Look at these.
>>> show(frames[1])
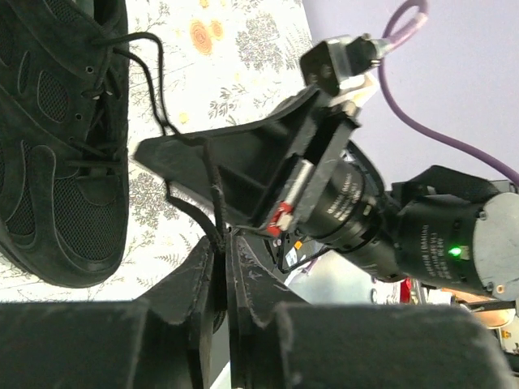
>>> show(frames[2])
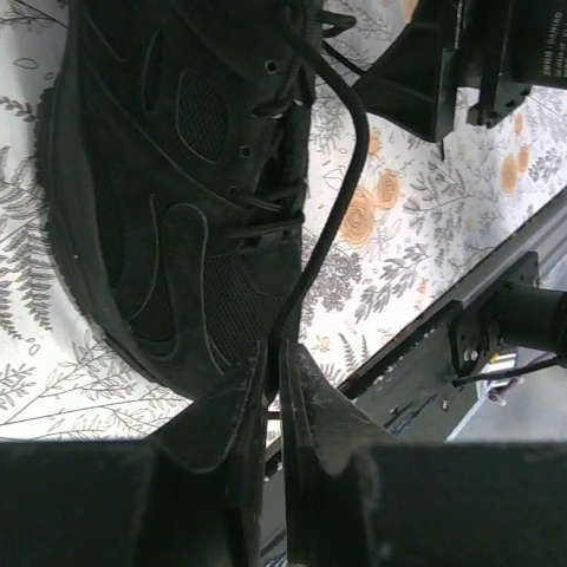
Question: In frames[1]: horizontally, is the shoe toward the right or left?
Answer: left

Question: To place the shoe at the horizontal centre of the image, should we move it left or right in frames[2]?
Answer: right

